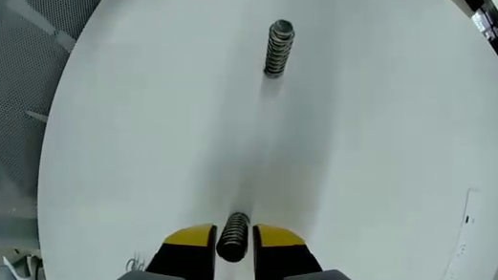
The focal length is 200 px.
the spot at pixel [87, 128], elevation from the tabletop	0.00 meters
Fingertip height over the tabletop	0.02 meters
